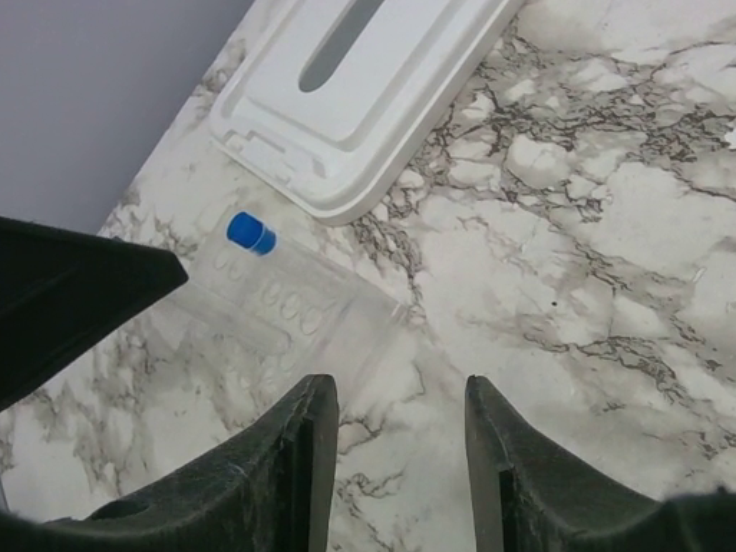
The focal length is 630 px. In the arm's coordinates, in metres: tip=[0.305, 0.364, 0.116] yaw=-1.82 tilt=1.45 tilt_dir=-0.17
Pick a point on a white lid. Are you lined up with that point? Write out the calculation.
White lid: pixel (343, 88)
Going straight down, the gripper lands at: (562, 487)
Gap right in the picture ~ -0.095 m
Gap up in the picture ~ 0.248 m
Picture right, in the arm's axes = (cos(yaw), sin(yaw)) = (cos(-1.82), sin(-1.82)) = (-0.247, -0.969)
Picture up, in the arm's axes = (-sin(yaw), cos(yaw)) = (0.969, -0.247)
Move = gap right * picture right + gap up * picture up = -0.095 * (-0.247, -0.969) + 0.248 * (0.969, -0.247) = (0.264, 0.031) m
New position = tip + move = (0.305, 0.364) + (0.264, 0.031) = (0.569, 0.395) m
Length of the move = sqrt(0.264**2 + 0.031**2) = 0.266 m
Lined up (within 0.02 m)? 0.266 >= 0.02, so no
